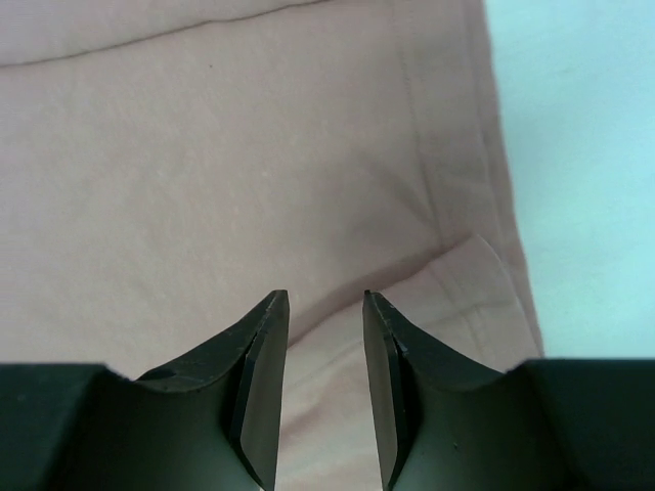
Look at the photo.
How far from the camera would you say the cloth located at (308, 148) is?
17.5 centimetres
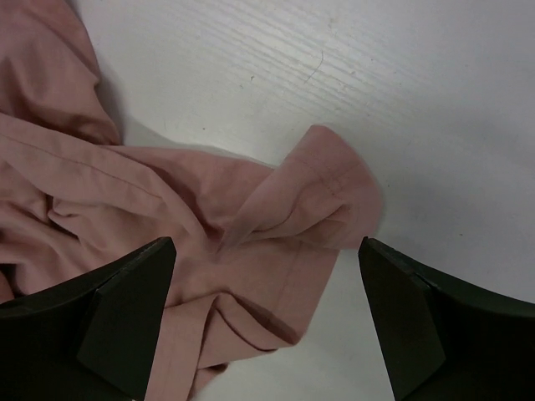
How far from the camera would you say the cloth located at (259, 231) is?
20.3 centimetres
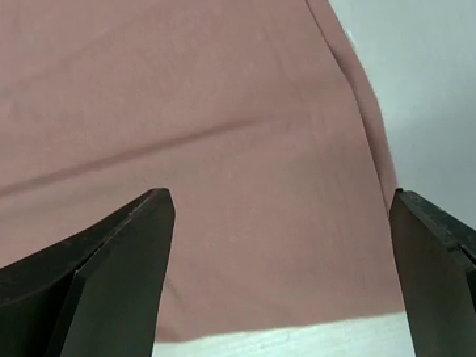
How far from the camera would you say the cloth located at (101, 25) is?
29.6 centimetres
